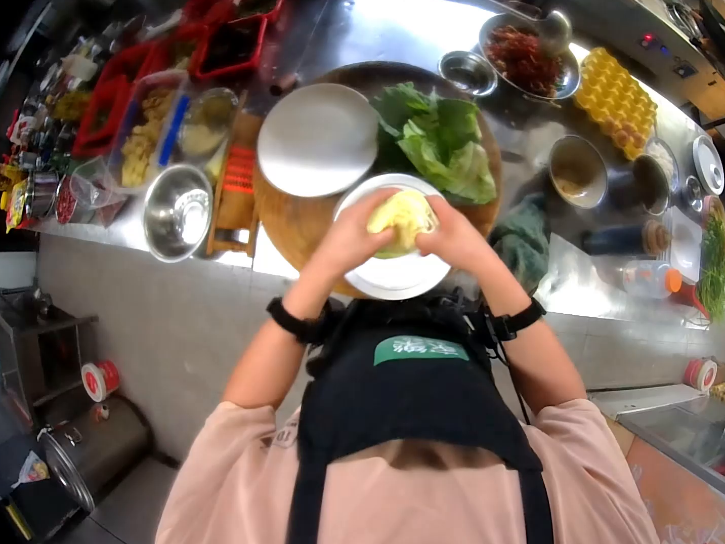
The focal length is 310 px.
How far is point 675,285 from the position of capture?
44.7 centimetres

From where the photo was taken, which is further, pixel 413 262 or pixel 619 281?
pixel 619 281

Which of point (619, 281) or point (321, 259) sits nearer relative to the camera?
point (321, 259)

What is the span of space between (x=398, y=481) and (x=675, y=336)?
2.931m

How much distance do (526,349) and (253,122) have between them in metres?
0.683

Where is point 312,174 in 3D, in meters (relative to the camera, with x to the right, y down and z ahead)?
(-0.089, -0.166, 0.515)

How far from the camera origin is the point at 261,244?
69.7cm

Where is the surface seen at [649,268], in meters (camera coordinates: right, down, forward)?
(0.699, -0.015, 0.525)

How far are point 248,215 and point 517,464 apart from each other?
635 mm

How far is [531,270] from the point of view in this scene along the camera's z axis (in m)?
0.563

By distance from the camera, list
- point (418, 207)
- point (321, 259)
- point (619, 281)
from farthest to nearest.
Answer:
1. point (619, 281)
2. point (418, 207)
3. point (321, 259)

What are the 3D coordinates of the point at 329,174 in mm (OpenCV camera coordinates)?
(-60, -164, 512)

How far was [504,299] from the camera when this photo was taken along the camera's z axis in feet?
1.142

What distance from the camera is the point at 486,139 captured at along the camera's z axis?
0.536m

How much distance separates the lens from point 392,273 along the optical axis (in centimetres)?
49.9

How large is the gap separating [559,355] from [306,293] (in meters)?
0.319

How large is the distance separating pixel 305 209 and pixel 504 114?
0.531 metres

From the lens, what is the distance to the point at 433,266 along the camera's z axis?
0.497m

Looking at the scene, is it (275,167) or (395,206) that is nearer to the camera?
(395,206)

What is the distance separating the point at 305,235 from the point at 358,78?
337 millimetres

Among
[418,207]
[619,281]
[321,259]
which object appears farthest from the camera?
[619,281]

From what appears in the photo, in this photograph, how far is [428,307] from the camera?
51.8 centimetres

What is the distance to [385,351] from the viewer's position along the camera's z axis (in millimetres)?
369
